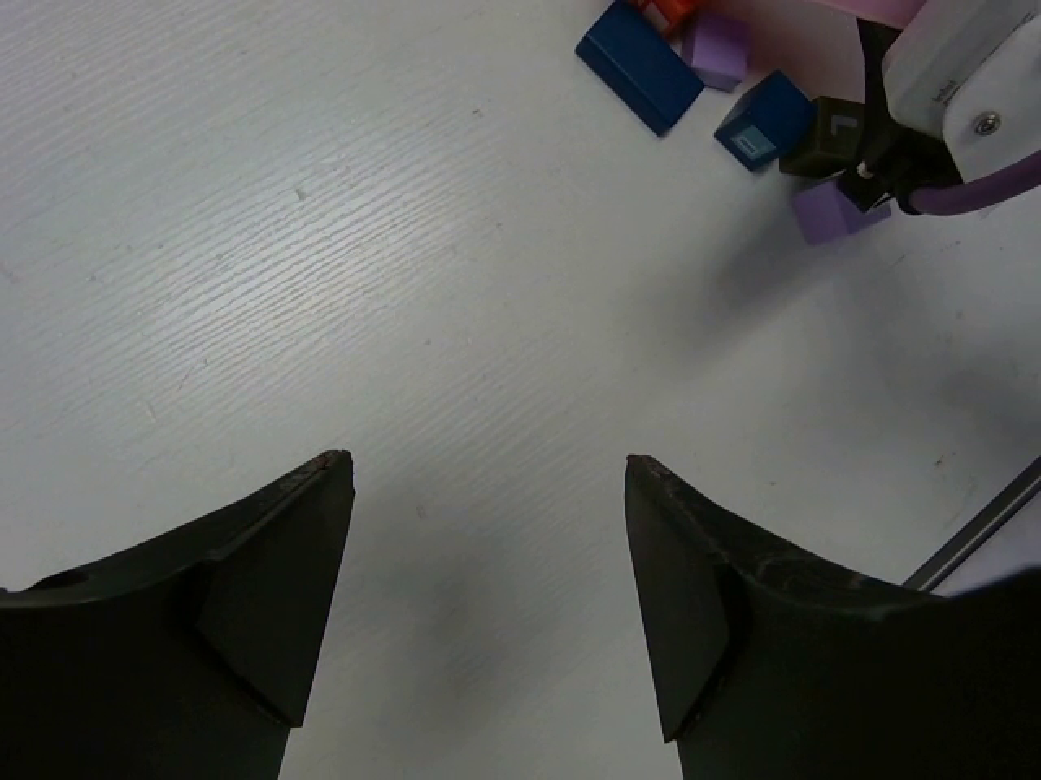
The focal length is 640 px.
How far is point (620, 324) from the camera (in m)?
0.318
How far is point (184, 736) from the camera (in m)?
0.075
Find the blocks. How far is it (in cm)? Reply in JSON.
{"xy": [638, 65], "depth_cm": 30.1}
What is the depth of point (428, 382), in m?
0.294
